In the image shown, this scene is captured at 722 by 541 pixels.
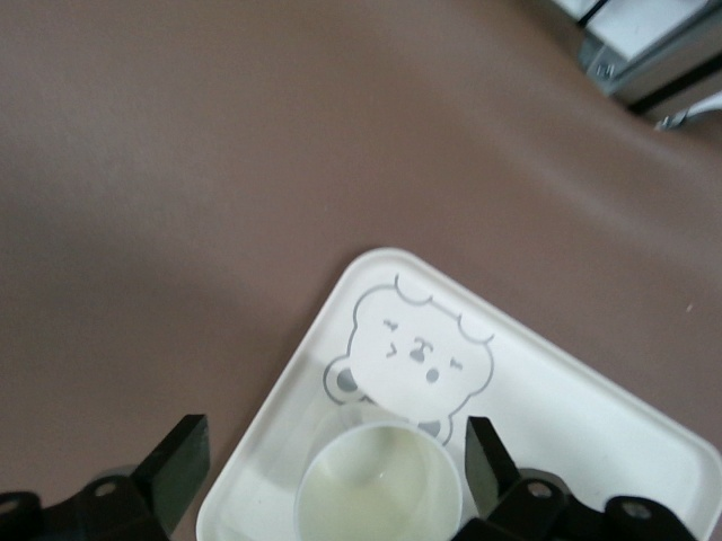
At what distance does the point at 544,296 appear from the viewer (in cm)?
30.0

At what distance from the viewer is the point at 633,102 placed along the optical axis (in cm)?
29.8

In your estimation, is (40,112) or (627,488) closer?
(40,112)

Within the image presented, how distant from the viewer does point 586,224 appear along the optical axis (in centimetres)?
30.7

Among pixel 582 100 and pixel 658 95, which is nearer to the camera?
pixel 658 95

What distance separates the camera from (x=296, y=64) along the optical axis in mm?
285

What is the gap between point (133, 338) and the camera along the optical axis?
262 mm

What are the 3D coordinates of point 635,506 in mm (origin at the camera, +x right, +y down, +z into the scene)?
(59, 51, 95)

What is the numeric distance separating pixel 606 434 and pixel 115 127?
378 millimetres

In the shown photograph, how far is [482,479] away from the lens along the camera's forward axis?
127 millimetres

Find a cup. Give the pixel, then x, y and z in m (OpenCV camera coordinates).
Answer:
[377, 482], at (0.008, 0.129, 0.271)

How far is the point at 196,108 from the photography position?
0.275 m

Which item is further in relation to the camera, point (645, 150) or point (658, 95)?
point (645, 150)

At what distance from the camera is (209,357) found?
0.876ft

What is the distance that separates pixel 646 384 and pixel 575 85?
0.220m

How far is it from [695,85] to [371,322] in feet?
0.799

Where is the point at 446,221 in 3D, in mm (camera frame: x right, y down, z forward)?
(55, -36, 293)

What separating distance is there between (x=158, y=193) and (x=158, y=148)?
0.028 meters
